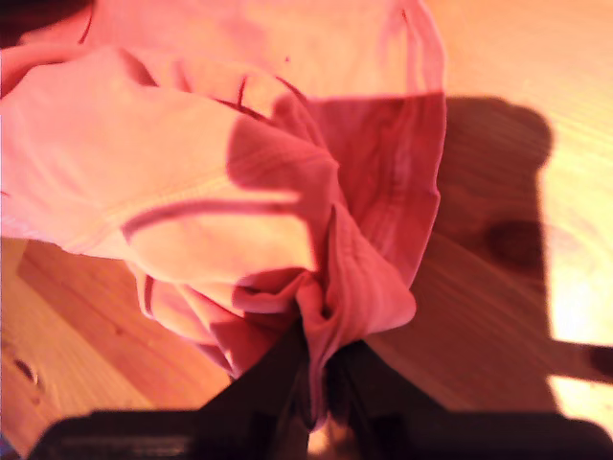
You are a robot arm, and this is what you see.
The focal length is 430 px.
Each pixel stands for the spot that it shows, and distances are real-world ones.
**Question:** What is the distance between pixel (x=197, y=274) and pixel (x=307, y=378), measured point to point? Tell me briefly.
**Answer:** A string stretched from pixel (x=197, y=274) to pixel (x=307, y=378) would measure 5.2cm.

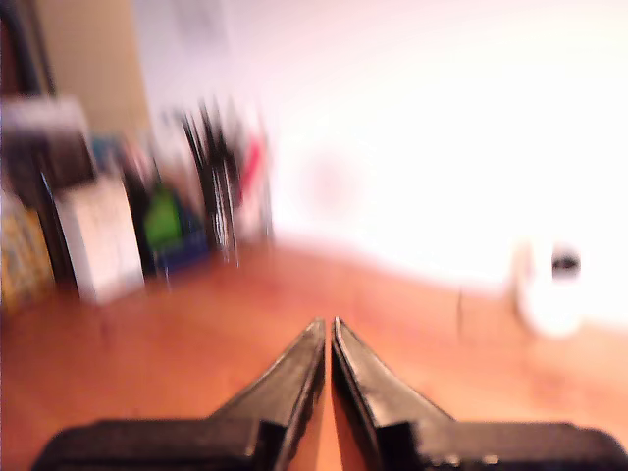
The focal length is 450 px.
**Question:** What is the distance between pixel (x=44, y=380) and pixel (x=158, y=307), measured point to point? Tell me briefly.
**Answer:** A string stretched from pixel (x=44, y=380) to pixel (x=158, y=307) would measure 20.2cm.

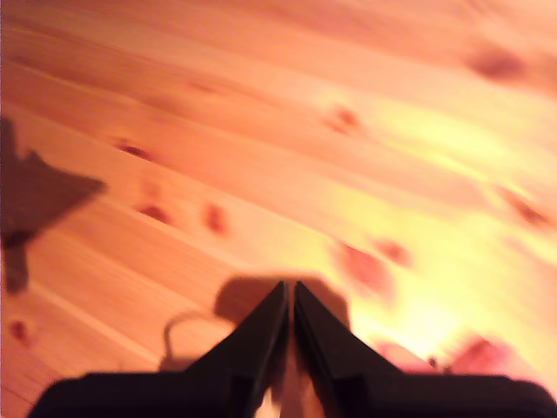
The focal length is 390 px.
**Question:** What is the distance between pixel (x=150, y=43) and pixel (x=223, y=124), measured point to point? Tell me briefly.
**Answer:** A string stretched from pixel (x=150, y=43) to pixel (x=223, y=124) would measure 14.0cm.

